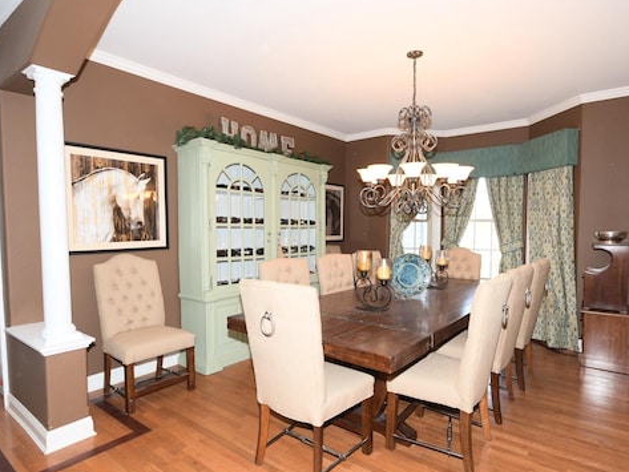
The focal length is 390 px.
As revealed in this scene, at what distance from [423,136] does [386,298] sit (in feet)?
4.14

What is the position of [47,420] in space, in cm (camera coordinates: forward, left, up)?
(236, 157, -109)

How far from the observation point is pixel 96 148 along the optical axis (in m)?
3.17

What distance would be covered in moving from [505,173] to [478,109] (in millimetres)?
895

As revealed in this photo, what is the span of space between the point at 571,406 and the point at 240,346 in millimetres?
2836

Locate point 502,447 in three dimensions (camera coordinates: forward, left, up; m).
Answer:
(2.32, -1.15, -1.30)

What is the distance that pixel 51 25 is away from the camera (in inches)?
83.6

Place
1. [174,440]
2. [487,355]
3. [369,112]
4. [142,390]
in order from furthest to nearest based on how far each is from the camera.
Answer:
[369,112], [142,390], [174,440], [487,355]

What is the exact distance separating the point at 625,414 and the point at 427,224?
3060 millimetres

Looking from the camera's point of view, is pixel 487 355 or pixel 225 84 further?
pixel 225 84

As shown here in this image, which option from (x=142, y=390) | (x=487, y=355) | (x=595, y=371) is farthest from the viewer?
(x=595, y=371)

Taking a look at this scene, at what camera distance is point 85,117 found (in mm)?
3126

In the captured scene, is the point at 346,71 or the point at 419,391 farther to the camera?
the point at 346,71

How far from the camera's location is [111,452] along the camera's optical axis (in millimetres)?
2341

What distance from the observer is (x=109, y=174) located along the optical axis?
325 cm

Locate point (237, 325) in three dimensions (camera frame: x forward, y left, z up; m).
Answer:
(2.32, 0.45, -0.53)

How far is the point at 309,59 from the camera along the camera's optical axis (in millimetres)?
3154

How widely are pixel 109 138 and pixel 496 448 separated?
3.59 m

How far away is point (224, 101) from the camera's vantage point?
159 inches

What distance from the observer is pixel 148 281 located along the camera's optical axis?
3.27 m

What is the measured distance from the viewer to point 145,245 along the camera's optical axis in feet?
11.4

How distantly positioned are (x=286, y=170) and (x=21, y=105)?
2224 mm

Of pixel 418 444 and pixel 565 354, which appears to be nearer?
pixel 418 444
